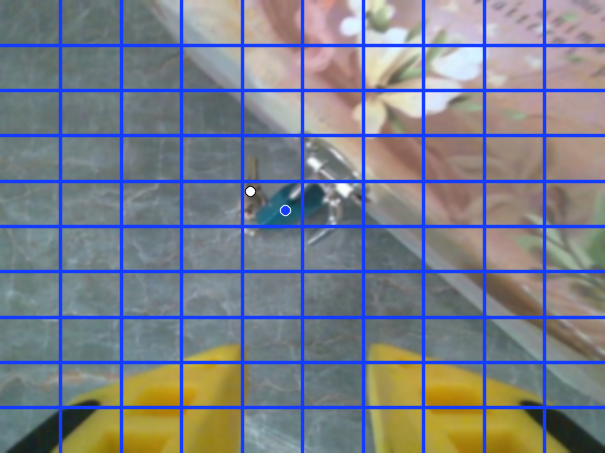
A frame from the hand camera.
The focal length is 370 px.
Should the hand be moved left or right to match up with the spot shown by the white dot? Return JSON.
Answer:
{"result": "left"}
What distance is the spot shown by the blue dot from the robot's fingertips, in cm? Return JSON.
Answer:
{"result_cm": 6.2}
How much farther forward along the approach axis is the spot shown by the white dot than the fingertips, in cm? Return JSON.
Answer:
{"result_cm": 9.7}
